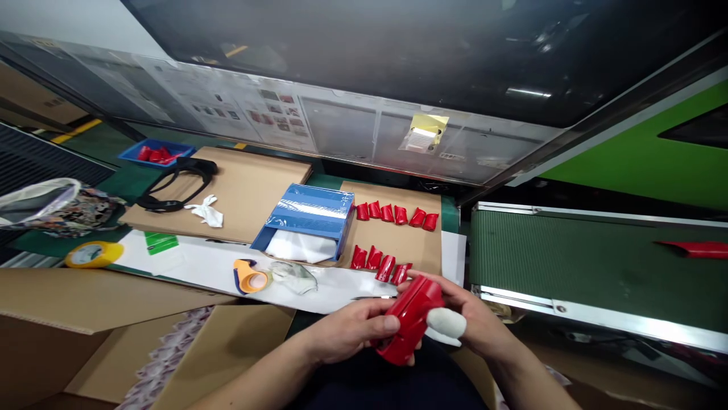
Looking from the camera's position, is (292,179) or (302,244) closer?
(302,244)

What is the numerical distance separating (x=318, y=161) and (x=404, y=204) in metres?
0.805

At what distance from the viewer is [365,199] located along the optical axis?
31.97 inches

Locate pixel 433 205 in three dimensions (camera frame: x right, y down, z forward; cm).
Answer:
(28.9, 0.5, 83.4)

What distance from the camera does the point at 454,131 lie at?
0.487 meters

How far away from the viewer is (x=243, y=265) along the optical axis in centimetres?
59.1

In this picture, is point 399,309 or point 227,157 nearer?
point 399,309

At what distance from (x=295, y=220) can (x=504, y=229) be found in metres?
0.668

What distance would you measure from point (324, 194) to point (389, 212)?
29.7 cm

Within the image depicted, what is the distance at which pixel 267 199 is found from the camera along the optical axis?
709 millimetres

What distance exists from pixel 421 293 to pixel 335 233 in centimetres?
39.3

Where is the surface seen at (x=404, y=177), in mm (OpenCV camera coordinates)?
(281, -302, 1515)

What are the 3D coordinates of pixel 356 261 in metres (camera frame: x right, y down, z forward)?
(-0.055, 0.277, 0.668)

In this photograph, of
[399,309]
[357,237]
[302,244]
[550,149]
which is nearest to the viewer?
[399,309]

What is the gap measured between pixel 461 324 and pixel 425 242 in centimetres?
55.5

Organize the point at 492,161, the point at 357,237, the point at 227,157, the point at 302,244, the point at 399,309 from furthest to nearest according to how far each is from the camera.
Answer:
the point at 227,157 > the point at 357,237 > the point at 302,244 > the point at 492,161 > the point at 399,309

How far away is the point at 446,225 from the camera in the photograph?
807 millimetres

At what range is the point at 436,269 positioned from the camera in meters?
0.688

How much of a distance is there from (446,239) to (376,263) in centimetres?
33.1

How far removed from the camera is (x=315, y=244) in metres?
0.665

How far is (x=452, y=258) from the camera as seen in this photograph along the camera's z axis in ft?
2.413

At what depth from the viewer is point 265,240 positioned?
1.938 feet
